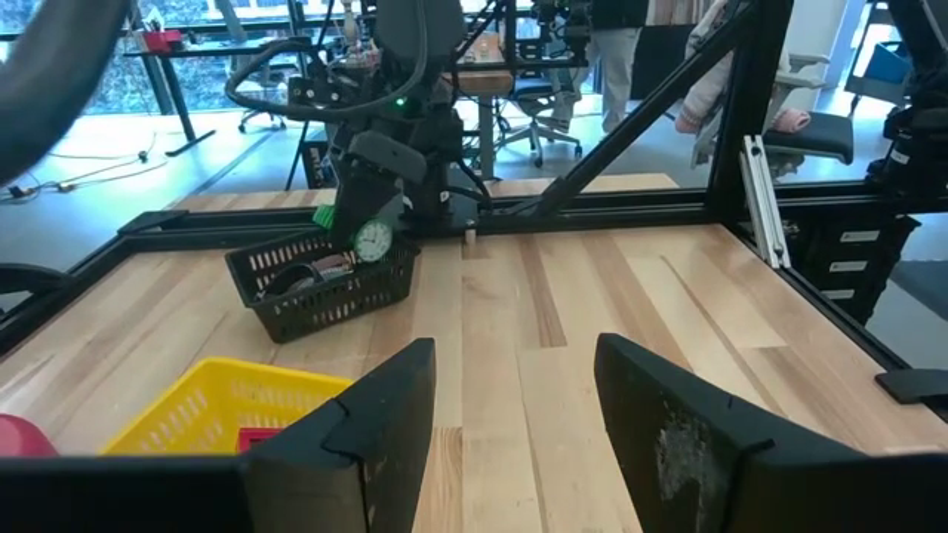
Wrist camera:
Query: Quick one: fingertip distance to the yellow tray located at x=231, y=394?
Result: 27.0cm.
Query: Side of the black slatted basket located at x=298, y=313 with respect to the end effector: left or right?
Result: Left.
Query: gripper pushed 20cm where it points... still short of the black slatted basket? True or false?
Result: True.
